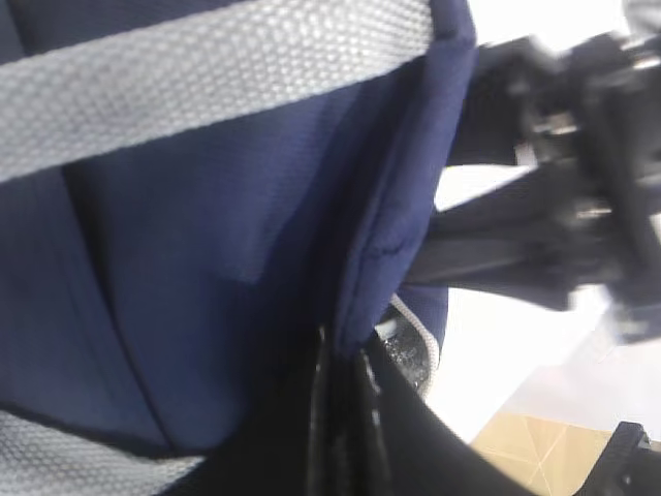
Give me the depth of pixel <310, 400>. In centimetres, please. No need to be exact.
8 cm
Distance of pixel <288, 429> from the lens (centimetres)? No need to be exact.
8 cm
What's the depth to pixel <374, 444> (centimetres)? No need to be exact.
7 cm
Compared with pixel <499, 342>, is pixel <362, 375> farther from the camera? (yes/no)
no
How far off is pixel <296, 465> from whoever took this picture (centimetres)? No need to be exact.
7 cm
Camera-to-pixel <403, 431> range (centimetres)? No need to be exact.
8 cm
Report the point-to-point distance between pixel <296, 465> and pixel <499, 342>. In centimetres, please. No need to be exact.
41 cm
